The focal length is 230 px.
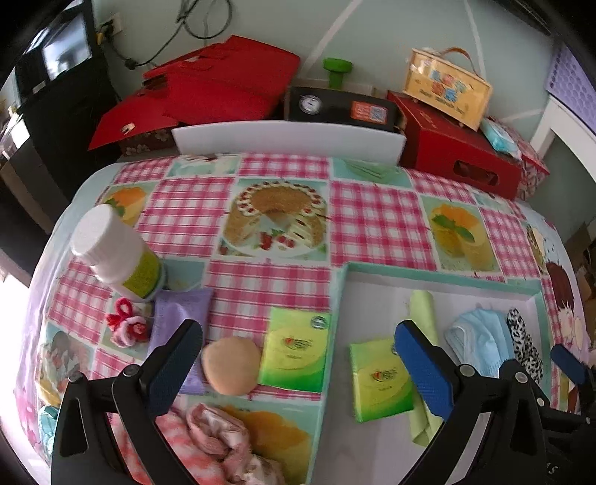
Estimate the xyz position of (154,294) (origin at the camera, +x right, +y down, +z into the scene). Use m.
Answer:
(-0.139, 0.036, 0.189)

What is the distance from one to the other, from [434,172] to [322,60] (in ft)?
1.287

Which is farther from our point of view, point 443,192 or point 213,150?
point 213,150

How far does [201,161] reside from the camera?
296 mm

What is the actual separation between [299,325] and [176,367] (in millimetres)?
104

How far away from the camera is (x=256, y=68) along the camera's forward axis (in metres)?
0.303

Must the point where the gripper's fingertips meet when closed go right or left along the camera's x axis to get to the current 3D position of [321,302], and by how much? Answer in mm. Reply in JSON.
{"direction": "right", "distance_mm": 22}

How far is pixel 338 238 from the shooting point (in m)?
0.234

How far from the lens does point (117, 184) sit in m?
0.281

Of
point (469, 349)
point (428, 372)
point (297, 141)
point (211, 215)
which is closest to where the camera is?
point (428, 372)

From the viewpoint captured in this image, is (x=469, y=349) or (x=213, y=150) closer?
(x=469, y=349)

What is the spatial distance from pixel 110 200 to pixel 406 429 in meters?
0.468

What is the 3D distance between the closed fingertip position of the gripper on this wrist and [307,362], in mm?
46

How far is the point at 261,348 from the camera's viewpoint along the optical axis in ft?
0.579

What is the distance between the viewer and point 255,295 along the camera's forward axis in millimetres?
202

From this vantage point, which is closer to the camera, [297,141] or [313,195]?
[313,195]

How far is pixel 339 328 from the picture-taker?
181 millimetres

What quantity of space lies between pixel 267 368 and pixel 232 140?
33.9 cm

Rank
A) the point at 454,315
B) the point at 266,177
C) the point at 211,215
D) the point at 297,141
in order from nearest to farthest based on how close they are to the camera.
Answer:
the point at 454,315, the point at 211,215, the point at 266,177, the point at 297,141

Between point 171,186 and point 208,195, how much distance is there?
0.221ft

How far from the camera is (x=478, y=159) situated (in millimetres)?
327

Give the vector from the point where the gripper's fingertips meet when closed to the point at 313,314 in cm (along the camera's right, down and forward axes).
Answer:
(1.3, 0.9, 3.9)

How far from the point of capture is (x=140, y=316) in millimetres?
169

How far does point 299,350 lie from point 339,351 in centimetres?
3.8

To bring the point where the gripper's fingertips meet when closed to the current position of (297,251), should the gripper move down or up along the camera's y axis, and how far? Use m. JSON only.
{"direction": "up", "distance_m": 0.040}

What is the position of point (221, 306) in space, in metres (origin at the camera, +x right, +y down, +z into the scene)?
(-0.069, 0.045, 0.196)

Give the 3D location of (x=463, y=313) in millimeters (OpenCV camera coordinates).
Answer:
(170, 58, 183)
